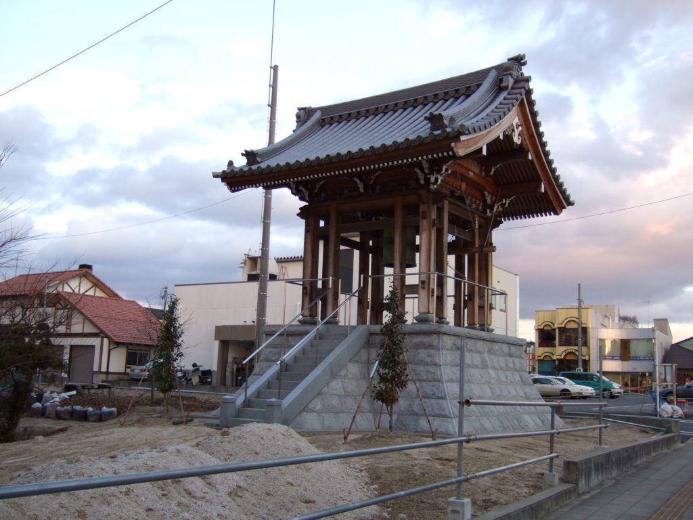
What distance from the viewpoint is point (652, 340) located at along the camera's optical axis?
61.0 metres

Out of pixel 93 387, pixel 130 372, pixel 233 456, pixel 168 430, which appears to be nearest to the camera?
pixel 233 456

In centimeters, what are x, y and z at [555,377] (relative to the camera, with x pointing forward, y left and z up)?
(3969, -1316, -738)

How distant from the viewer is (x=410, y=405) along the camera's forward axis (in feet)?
40.1

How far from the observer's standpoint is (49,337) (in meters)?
15.2

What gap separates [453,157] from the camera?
1224 centimetres

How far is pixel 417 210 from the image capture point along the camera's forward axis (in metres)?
14.9

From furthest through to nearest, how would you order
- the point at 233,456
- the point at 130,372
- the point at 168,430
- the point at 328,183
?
the point at 130,372 → the point at 328,183 → the point at 168,430 → the point at 233,456

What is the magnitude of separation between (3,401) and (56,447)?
6460mm

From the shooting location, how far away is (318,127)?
59.5 ft

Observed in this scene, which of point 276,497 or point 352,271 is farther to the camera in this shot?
point 352,271

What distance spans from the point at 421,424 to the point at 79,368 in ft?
110

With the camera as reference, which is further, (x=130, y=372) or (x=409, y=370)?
(x=130, y=372)

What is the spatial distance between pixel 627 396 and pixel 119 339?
3579 centimetres

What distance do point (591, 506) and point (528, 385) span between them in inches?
337

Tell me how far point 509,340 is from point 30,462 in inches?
439

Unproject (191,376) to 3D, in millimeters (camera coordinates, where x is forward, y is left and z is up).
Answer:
(40875, 10008, -7555)

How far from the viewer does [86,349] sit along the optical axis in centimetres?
3903

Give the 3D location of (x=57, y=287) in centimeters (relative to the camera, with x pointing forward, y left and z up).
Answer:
(1867, 855, -81)

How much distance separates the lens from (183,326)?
44375 mm

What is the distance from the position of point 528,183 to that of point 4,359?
1294 centimetres

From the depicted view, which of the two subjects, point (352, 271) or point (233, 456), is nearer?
point (233, 456)

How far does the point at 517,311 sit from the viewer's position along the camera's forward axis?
4950 centimetres
